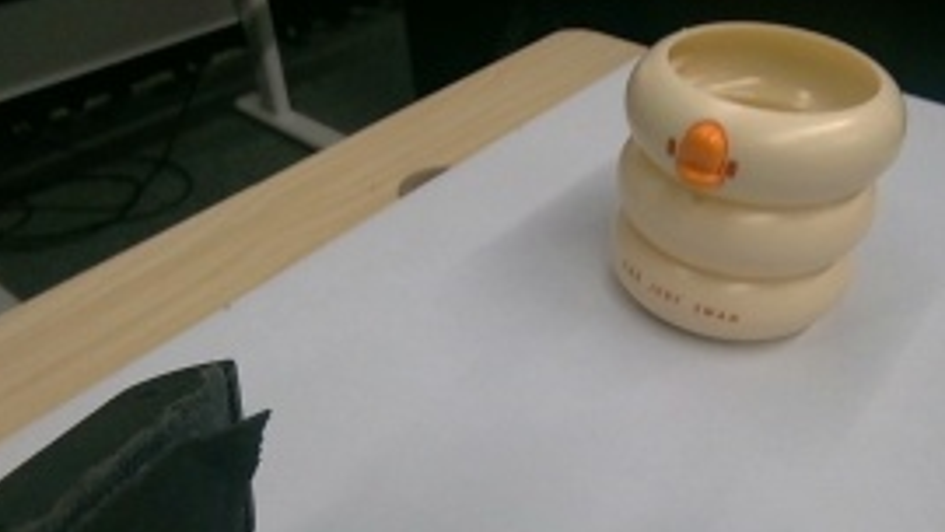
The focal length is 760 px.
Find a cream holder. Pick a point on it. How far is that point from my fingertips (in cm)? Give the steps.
Where the fingertips would meet: pixel (618, 382), depth ≈ 11.2 cm
Cream holder: pixel (726, 110), depth ≈ 24.8 cm
Forward = object depth - fingertip depth = 24.8 - 11.2 = 13.6 cm
Right of the fingertips ≈ 4.8 cm
Down from the fingertips ≈ -8.1 cm
Total distance = √(forward² + right² + down²) = √(13.6² + 4.8² + (-8.1)²) = 16.5 cm
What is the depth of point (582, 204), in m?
0.378
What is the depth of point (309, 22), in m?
2.084
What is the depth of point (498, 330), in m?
0.309
